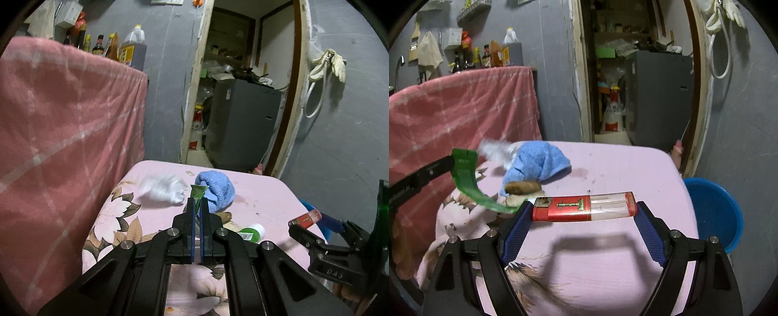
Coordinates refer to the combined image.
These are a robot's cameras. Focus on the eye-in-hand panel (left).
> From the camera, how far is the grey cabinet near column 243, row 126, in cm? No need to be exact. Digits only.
119
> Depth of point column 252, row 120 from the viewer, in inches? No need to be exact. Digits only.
46
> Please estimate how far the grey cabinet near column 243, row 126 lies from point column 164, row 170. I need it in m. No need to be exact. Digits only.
1.02
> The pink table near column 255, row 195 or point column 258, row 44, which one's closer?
pink table near column 255, row 195
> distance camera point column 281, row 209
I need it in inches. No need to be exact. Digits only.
12
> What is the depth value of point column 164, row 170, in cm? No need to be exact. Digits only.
36
